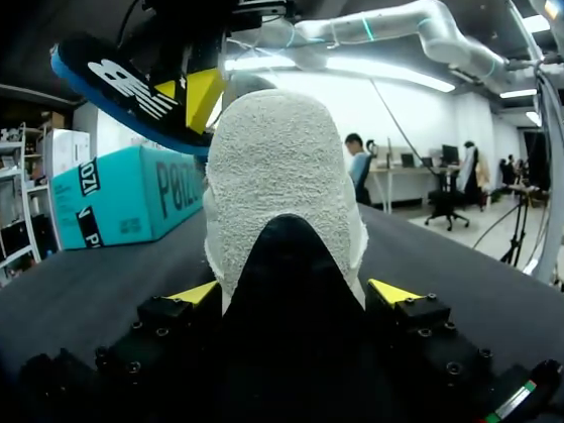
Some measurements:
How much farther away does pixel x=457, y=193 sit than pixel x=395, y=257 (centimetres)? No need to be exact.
196 cm.
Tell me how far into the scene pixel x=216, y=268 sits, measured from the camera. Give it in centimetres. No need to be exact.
10 cm.
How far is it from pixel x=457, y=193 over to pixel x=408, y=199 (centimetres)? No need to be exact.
130 cm.
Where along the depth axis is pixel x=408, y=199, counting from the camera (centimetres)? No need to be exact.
344 cm.
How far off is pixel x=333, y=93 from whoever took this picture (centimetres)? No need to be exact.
304 cm.
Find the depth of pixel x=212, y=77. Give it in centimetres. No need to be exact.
10 cm.
